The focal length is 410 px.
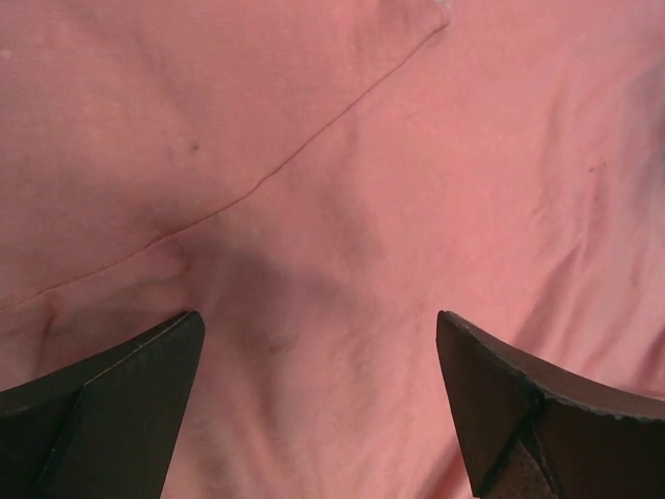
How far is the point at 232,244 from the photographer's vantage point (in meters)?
0.15

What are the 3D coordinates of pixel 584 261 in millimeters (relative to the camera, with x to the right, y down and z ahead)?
(168, 6, 274)

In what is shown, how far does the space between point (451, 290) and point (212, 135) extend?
5.58 inches

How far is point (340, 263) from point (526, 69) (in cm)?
13.6

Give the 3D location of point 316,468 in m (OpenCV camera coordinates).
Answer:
(-0.011, 0.107, 0.200)

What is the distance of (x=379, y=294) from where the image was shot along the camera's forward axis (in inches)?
7.49

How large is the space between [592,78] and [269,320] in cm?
22.3

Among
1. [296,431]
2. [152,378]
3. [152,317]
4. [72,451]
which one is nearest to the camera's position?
[72,451]

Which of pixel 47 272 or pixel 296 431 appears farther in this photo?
pixel 296 431

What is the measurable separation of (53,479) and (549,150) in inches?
9.73

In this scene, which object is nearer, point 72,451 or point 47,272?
point 72,451

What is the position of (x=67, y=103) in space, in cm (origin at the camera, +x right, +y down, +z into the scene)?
(-7.8, -4.3, 11.4)

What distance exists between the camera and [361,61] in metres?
0.15

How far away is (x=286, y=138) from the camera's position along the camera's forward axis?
5.86 inches

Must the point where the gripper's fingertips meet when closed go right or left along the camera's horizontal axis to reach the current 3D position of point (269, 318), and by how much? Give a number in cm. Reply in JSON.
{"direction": "left", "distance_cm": 2.0}

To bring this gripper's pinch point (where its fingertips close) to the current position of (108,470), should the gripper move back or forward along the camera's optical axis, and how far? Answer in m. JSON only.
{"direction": "back", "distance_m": 0.061}

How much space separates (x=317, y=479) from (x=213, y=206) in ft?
0.48

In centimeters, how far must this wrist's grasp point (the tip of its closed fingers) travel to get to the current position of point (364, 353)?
5.7

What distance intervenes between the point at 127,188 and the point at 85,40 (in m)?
0.04

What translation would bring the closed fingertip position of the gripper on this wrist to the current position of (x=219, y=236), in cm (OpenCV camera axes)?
(-3.5, -3.0, -0.3)

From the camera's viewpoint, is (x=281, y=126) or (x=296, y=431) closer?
(x=281, y=126)

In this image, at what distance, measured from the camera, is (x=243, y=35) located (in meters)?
0.13

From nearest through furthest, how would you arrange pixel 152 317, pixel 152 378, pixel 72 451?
pixel 72 451
pixel 152 378
pixel 152 317

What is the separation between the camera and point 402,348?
0.681 ft

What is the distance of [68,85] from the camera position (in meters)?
0.11

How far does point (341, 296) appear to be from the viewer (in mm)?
180

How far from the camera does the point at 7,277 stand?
11.8cm
